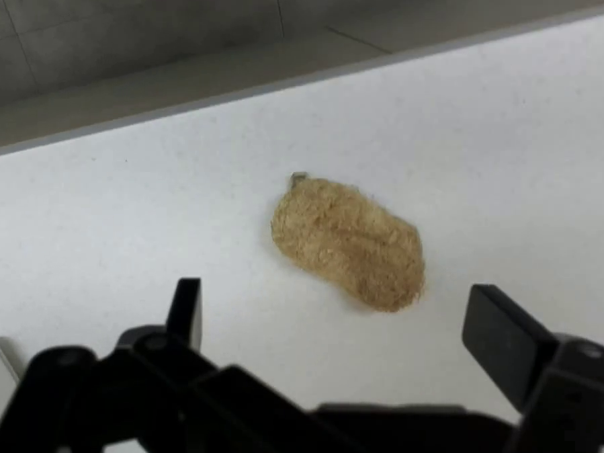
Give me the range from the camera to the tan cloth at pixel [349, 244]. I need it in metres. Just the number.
0.371
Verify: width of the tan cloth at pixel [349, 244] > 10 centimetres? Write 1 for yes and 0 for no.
0
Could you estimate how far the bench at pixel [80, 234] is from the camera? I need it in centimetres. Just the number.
39.0
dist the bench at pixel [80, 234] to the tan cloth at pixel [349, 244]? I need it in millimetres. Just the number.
210
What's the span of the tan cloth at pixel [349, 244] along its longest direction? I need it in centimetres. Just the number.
13.0
